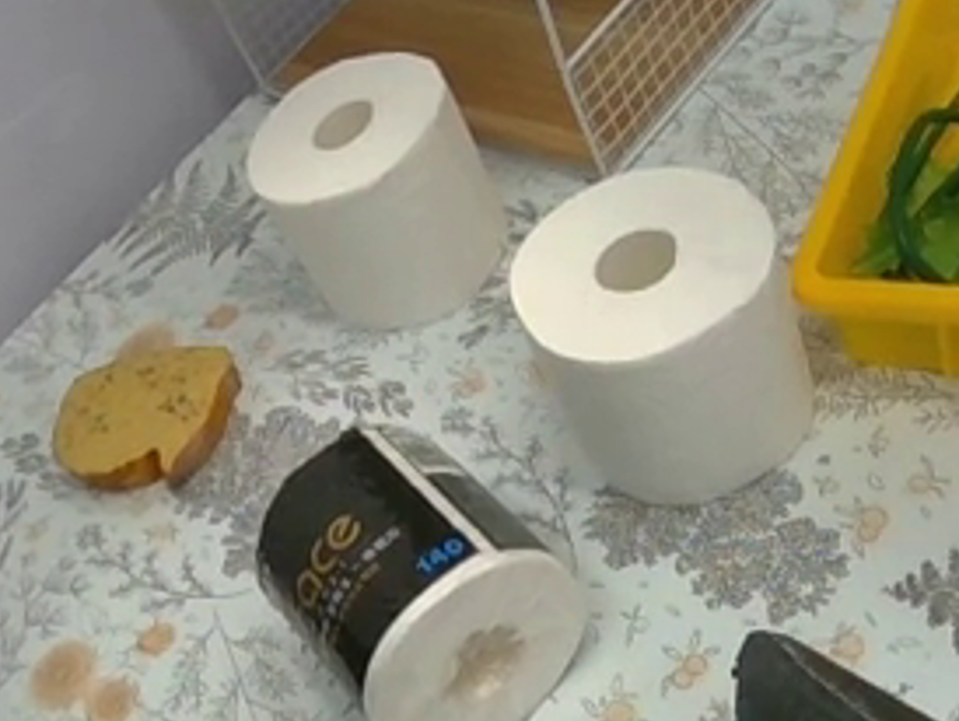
### In the picture, is moving to the white roll seen at (x=652, y=281) from the centre a move away from or towards the right edge?
towards

### Using screen coordinates where y increases downward, is the dy needed to move a cursor from the carried roll seen at (x=404, y=568) to the white roll seen at (x=652, y=281) positive or negative?
negative

### If the picture were mirrored top-to-bottom, would the carried roll seen at (x=404, y=568) then sit nearer the bottom edge than the white roll seen at (x=652, y=281)?
no

### If the white roll seen at (x=652, y=281) and the carried roll seen at (x=404, y=568) were accidentally swapped, on which side of the white roll seen at (x=652, y=281) would the carried roll seen at (x=404, y=568) then be, right or left?
right

